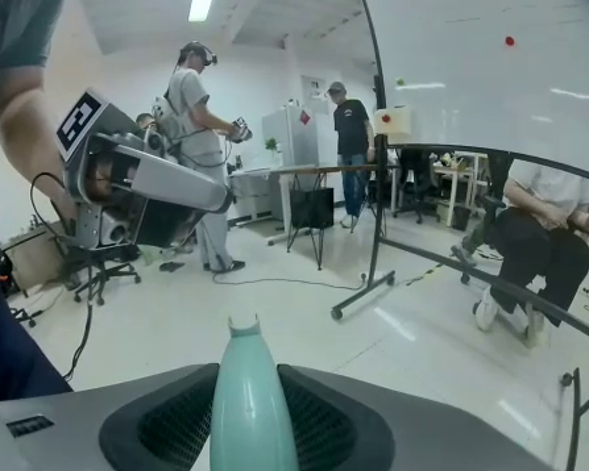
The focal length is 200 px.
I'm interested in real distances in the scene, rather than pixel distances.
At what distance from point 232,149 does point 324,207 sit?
5.552ft

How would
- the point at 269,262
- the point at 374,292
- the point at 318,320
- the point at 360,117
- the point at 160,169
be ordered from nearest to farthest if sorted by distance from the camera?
the point at 160,169 → the point at 318,320 → the point at 374,292 → the point at 269,262 → the point at 360,117

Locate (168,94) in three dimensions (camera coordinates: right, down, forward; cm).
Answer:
(-86.9, -110.7, 117.0)

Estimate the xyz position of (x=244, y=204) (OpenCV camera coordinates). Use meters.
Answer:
(-0.828, -0.536, 3.313)

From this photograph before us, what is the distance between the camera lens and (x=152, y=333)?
3.285 ft

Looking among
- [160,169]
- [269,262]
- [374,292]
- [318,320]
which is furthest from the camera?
[269,262]

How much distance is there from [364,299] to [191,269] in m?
1.649

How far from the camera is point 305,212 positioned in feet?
8.893

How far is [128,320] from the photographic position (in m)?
1.094

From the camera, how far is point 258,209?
136.85 inches

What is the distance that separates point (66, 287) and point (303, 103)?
14.979ft

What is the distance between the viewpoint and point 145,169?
0.449 feet

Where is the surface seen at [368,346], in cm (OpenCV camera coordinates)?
(41.2, 56.7, 96.2)

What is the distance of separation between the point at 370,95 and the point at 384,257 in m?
4.017

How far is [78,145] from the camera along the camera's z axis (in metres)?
0.115

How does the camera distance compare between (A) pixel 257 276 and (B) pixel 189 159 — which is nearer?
(B) pixel 189 159

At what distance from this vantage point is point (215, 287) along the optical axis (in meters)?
1.541

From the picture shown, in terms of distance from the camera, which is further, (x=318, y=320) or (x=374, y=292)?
(x=374, y=292)

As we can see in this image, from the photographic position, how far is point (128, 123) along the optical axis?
16.0cm

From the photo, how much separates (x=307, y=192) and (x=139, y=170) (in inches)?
101.92

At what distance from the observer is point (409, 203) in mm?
3485

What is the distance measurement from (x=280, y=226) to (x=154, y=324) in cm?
223.0

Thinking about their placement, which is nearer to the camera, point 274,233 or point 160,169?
point 160,169
